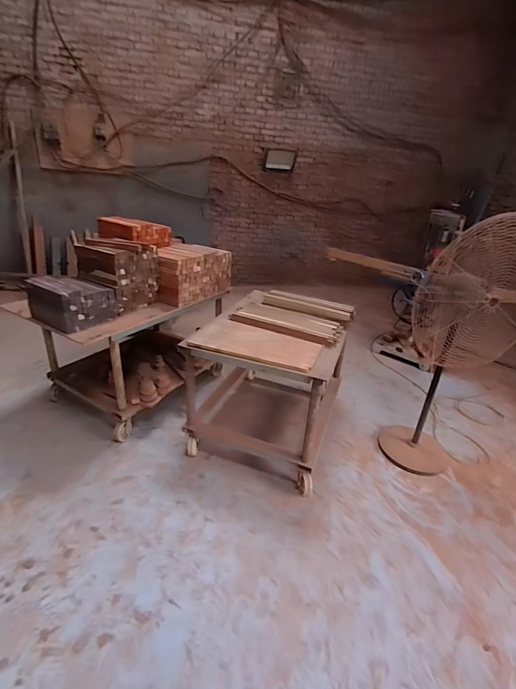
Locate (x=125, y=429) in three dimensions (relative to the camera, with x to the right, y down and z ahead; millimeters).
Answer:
(-765, 494, 1988)

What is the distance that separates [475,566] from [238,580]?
102.7cm

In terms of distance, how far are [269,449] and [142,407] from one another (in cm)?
78.6

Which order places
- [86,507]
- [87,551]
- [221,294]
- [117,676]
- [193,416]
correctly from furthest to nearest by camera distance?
[221,294] > [193,416] > [86,507] > [87,551] > [117,676]

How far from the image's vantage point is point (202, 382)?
8.488 ft

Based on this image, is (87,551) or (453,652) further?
(87,551)

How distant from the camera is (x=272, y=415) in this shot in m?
2.232

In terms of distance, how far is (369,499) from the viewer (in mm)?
1731

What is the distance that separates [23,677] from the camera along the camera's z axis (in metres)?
1.068

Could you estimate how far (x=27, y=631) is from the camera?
3.822 ft

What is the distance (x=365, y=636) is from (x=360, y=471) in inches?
29.49

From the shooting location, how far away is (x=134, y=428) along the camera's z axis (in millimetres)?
2172

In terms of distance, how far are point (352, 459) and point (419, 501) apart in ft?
1.260

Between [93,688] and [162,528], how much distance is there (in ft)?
1.804

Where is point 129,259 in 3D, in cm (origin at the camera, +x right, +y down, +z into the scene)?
(-67.7, -44.7, 180.1)

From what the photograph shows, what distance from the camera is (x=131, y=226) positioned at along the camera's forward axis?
2.025m

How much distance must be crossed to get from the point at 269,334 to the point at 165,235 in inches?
41.18

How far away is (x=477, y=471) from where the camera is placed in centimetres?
188.9

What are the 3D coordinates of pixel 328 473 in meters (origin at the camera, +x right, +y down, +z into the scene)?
(0.375, 0.686, 1.825)

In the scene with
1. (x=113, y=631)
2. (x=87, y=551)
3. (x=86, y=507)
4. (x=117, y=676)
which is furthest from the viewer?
(x=86, y=507)

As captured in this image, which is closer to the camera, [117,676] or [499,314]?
[117,676]

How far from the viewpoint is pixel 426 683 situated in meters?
1.141
